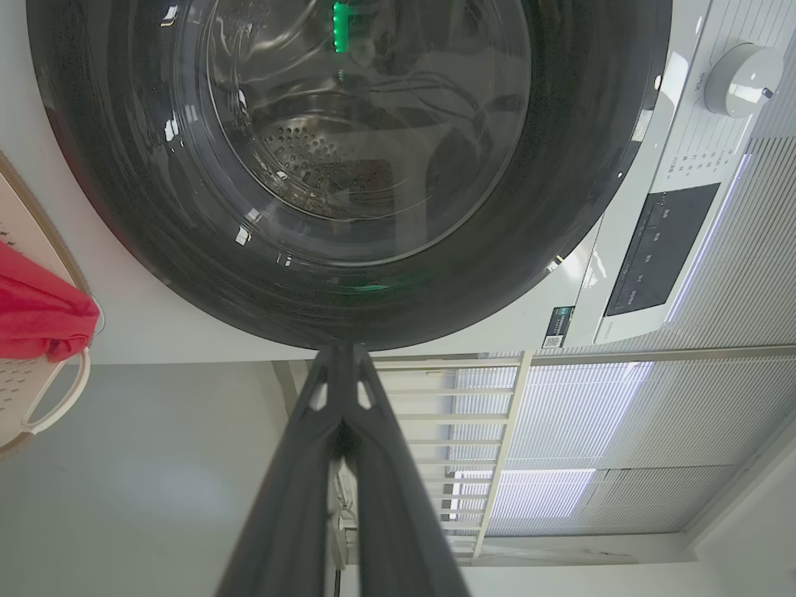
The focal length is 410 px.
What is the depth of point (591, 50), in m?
0.28
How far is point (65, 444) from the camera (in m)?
0.57
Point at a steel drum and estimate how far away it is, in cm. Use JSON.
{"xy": [324, 157], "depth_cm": 39.9}
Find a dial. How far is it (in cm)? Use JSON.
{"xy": [738, 78], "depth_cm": 31.0}
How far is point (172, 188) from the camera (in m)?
0.37
